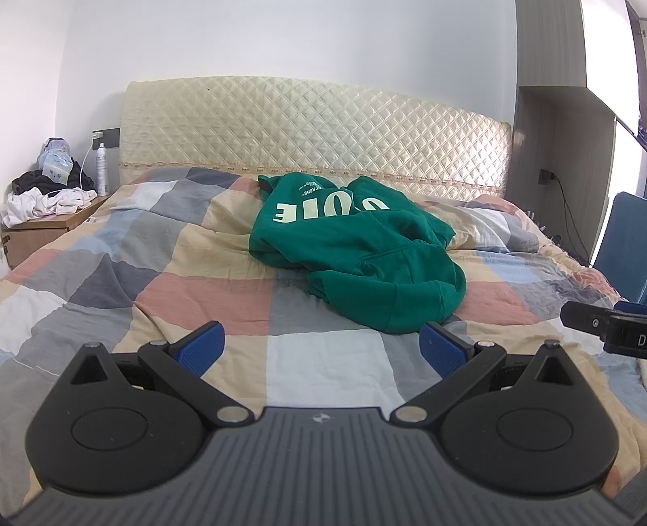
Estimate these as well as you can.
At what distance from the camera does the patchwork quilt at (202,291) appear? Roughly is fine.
About 24 inches
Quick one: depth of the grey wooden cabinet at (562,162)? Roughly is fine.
About 50 inches
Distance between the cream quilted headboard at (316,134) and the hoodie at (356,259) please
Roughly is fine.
About 30 inches
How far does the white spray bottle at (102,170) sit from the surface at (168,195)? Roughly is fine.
About 23 inches
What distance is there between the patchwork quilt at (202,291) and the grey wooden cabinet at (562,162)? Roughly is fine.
About 74 inches
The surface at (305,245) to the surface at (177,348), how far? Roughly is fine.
About 23 inches
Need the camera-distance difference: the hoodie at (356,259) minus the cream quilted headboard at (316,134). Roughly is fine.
About -21 inches
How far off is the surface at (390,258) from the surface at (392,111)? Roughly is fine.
About 35 inches
